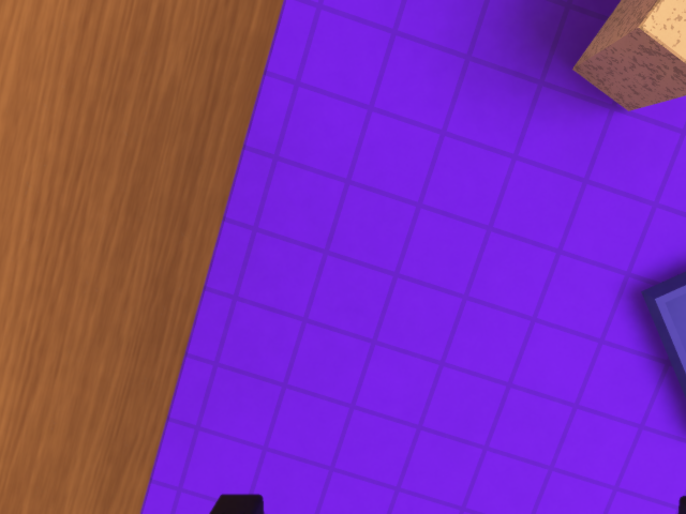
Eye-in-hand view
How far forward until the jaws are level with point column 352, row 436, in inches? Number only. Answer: 7.9
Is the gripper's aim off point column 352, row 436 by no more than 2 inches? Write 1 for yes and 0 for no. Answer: 0
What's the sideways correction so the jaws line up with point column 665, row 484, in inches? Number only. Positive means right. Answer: +5.3
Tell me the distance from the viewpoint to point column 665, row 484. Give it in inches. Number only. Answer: 13.3
